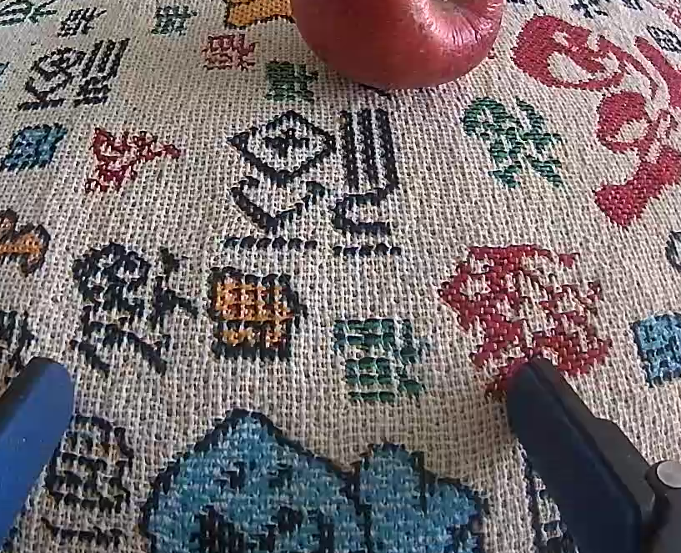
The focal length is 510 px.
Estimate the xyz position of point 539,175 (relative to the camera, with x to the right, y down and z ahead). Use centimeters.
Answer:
(6.3, -3.0, 15.1)

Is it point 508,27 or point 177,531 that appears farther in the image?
point 508,27

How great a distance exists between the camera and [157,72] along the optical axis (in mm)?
162

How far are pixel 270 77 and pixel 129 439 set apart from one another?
0.405 feet

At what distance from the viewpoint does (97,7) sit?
183 millimetres

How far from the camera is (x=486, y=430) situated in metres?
0.111

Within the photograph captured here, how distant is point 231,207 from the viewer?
0.135m

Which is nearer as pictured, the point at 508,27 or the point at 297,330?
the point at 297,330

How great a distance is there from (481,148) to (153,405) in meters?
0.120

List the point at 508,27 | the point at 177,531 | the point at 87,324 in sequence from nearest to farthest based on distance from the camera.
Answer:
the point at 177,531, the point at 87,324, the point at 508,27

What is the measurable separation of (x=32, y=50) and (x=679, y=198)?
0.256 metres

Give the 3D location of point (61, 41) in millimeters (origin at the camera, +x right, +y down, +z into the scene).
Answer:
(-113, -94, 170)

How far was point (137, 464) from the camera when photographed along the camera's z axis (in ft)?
0.325

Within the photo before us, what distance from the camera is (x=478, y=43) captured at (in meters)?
0.142

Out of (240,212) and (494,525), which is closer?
(494,525)

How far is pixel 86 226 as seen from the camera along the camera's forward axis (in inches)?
5.07

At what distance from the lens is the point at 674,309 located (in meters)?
0.130

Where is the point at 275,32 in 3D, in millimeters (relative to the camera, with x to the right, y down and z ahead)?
(-24, -92, 178)

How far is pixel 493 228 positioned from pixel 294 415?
0.074 meters

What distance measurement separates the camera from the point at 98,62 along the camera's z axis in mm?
163

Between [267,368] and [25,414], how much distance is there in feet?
0.176

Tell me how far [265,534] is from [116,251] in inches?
3.15

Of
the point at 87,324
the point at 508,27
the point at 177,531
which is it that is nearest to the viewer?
the point at 177,531
